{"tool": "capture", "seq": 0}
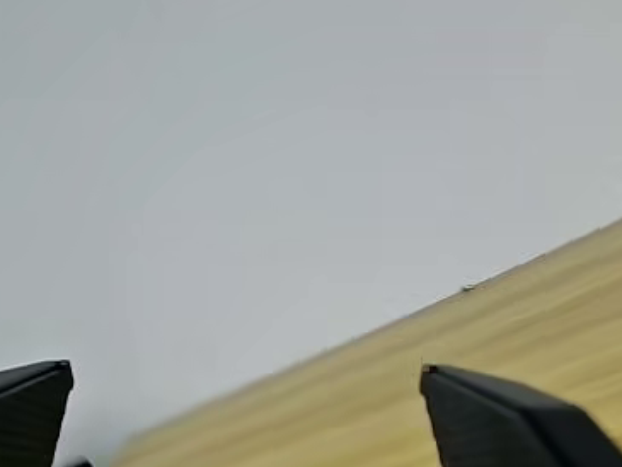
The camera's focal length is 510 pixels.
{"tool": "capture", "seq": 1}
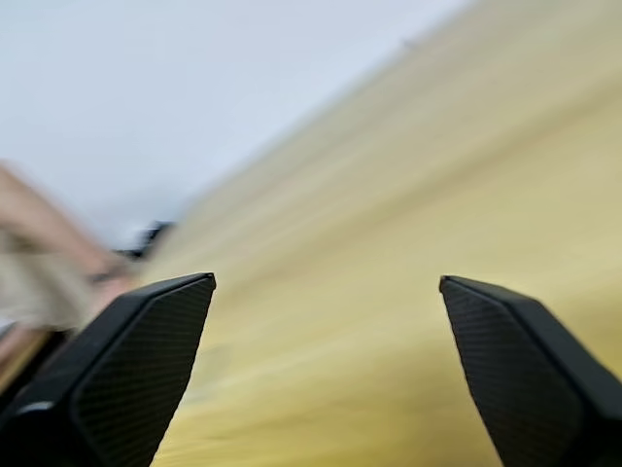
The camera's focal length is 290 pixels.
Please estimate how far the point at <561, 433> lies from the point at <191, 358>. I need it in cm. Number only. 8.5
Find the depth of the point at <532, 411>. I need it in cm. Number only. 5.7
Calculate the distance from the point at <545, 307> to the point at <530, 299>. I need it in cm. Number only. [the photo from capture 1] 0.3
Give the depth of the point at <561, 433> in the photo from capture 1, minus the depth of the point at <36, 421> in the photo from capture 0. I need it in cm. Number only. -2.6
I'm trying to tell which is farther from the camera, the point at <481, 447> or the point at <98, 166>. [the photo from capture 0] point at <98, 166>
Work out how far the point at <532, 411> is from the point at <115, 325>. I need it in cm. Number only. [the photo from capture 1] 8.4
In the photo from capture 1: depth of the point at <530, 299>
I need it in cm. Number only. 6.9
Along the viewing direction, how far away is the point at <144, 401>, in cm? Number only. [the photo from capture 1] 6.3
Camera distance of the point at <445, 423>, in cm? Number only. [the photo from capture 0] 8.6
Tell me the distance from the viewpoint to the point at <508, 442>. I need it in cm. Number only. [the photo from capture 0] 6.9
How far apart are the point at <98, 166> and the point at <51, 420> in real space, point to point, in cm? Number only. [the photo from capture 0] 84.5
